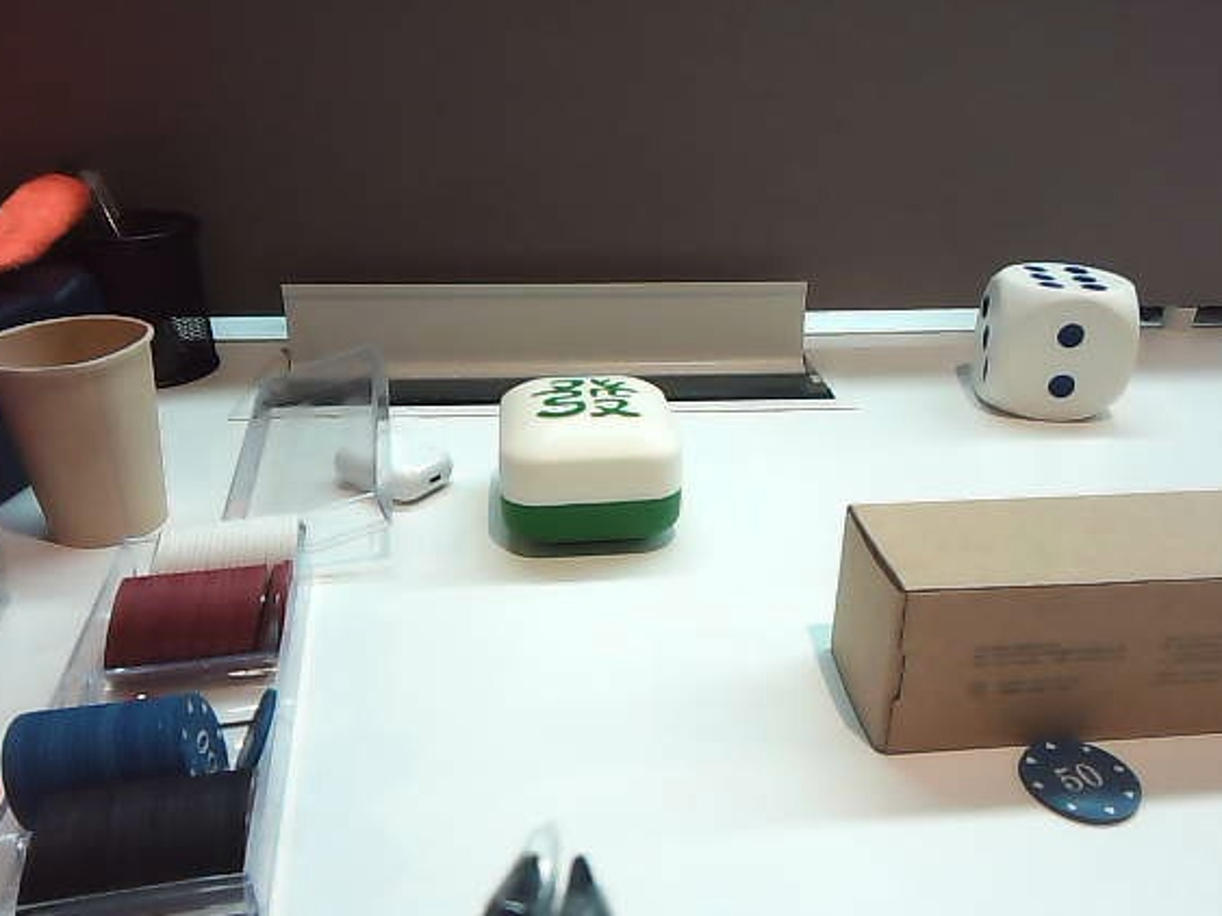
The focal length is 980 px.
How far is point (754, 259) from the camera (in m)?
0.729
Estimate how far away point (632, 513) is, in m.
0.456
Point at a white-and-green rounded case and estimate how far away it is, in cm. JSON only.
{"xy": [589, 459], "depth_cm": 44.2}
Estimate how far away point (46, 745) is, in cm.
28.5
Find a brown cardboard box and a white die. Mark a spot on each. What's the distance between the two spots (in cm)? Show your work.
Brown cardboard box: pixel (1095, 615), depth: about 33.0 cm
White die: pixel (1055, 337), depth: about 59.6 cm
Offset across the image: about 16.8 cm
Depth offset = 59.6 - 33.0 = 26.6 cm
Straight-line distance = sqrt(offset across the image^2 + depth offset^2) = sqrt(16.8^2 + 26.6^2) = 31.5 cm
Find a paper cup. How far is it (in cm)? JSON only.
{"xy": [77, 424], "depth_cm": 43.8}
